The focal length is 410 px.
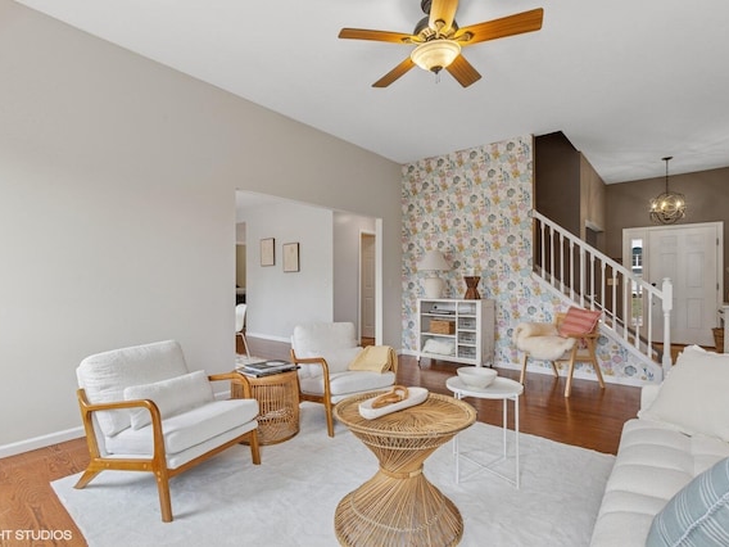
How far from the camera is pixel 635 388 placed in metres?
4.26

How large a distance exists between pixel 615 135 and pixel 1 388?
641 centimetres

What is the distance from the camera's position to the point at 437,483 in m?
2.30

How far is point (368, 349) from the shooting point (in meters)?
3.55

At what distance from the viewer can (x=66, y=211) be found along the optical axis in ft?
9.73

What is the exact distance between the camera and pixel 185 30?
300cm

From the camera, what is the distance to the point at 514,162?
16.9 feet

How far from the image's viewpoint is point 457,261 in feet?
18.8

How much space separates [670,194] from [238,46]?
23.4ft

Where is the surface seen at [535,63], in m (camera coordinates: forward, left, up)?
(3.31, -1.40, 1.71)

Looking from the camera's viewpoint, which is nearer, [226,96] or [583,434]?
[583,434]

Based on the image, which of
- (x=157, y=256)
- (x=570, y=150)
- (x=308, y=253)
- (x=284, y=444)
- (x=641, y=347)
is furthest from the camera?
(x=308, y=253)

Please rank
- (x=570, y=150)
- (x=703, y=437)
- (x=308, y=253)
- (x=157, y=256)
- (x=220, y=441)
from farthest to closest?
(x=308, y=253) → (x=570, y=150) → (x=157, y=256) → (x=220, y=441) → (x=703, y=437)

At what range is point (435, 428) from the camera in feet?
5.95

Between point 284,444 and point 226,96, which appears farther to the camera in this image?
point 226,96

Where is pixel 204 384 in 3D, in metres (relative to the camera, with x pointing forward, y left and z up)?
(2.64, 1.01, -0.71)

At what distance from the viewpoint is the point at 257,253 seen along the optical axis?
815 cm

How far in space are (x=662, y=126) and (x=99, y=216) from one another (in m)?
5.82

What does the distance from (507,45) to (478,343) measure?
3.27 metres

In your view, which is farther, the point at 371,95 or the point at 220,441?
the point at 371,95

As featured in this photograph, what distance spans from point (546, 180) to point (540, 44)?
329 centimetres

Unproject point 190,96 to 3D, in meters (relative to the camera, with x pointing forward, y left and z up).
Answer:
(3.66, 1.53, 1.55)

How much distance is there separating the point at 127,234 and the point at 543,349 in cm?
391
